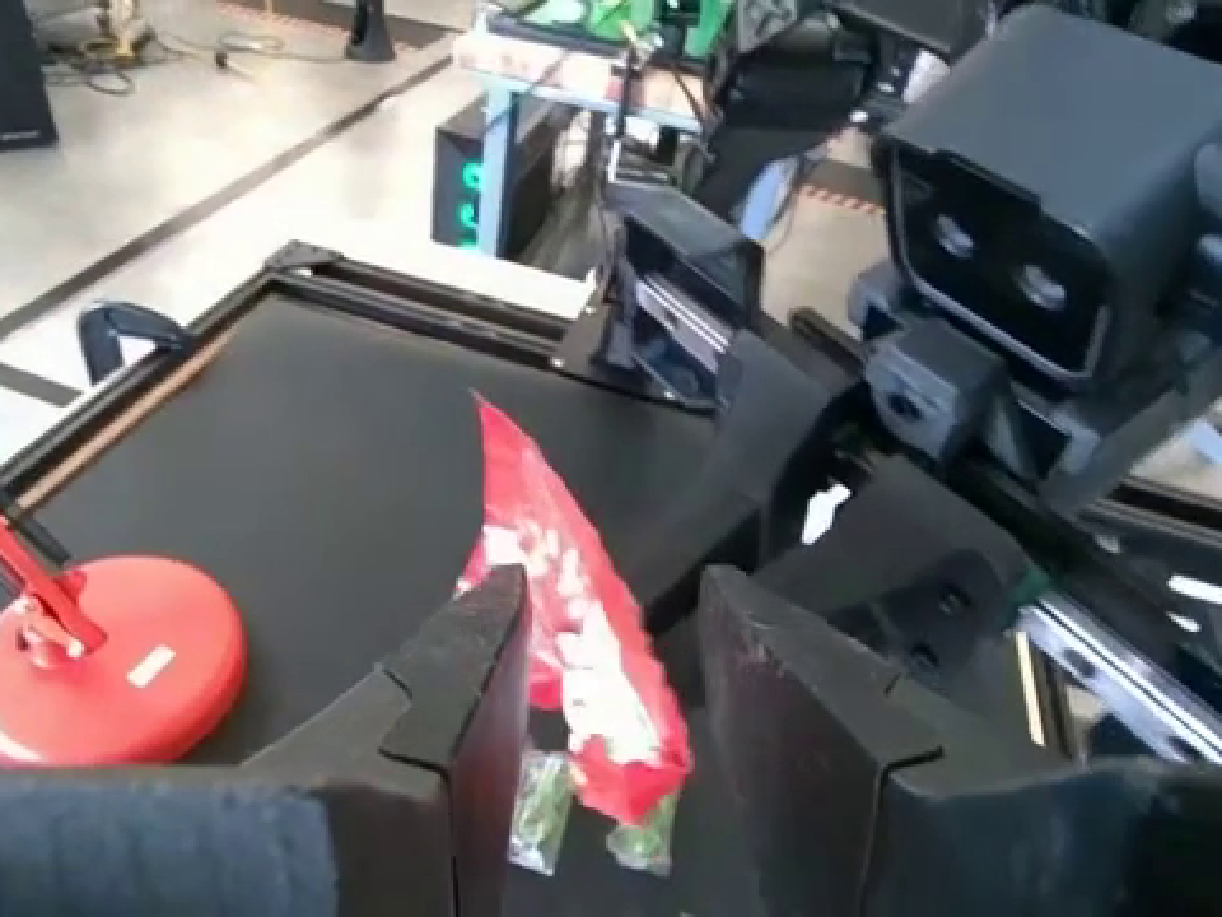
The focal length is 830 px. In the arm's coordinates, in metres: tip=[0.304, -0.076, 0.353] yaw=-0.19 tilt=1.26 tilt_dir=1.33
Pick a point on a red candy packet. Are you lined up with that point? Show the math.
Red candy packet: pixel (568, 635)
Going straight down, the gripper lands at: (592, 719)
Offset right in the picture ≈ -0.003 m
Offset up in the picture ≈ 0.013 m
Picture right, in the arm's axes = (cos(yaw), sin(yaw)) = (cos(-0.19), sin(-0.19)) = (0.982, -0.189)
Picture up, in the arm's axes = (-sin(yaw), cos(yaw)) = (0.189, 0.982)
Move = offset right · picture right + offset up · picture up = -0.003 · (0.982, -0.189) + 0.013 · (0.189, 0.982) = (0.000, 0.013) m
New position = tip + move = (0.304, -0.076) + (0.000, 0.013) = (0.304, -0.063) m
Length of the move = √(0.000² + 0.013²) = 0.013 m
Lined up (within 0.02 m)? 0.013 < 0.02, so yes
